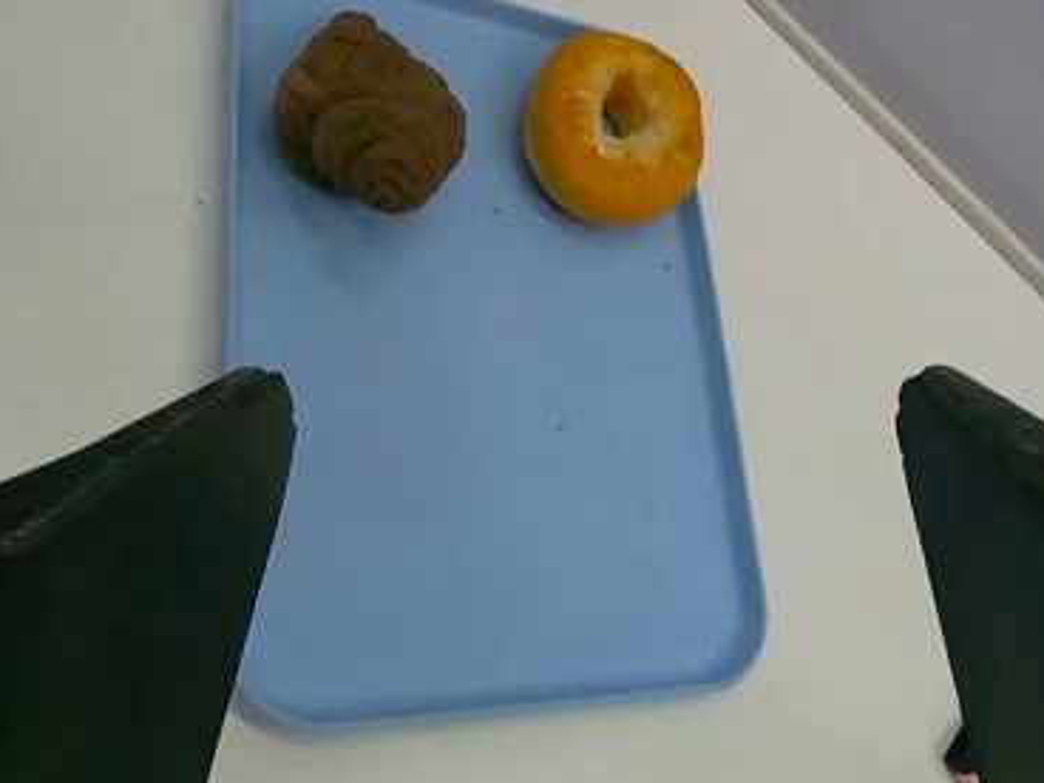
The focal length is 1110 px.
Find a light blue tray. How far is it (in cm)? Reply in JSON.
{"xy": [489, 478], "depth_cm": 42.5}
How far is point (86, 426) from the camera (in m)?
0.35
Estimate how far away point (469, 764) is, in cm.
37.8
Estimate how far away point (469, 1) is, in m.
0.51
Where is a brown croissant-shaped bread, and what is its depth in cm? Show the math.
Pixel: (370, 112)
Edges: (295, 60), (441, 182)
Size in pixels = √((441 - 295)² + (182 - 60)²) = 190 px
True size ≈ 7.0 cm
Distance from the camera = focal length · true size / size in pixels = 1110 · 7.0 / 190 = 40.9 cm
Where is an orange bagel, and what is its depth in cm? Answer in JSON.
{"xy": [617, 126], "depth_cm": 50.2}
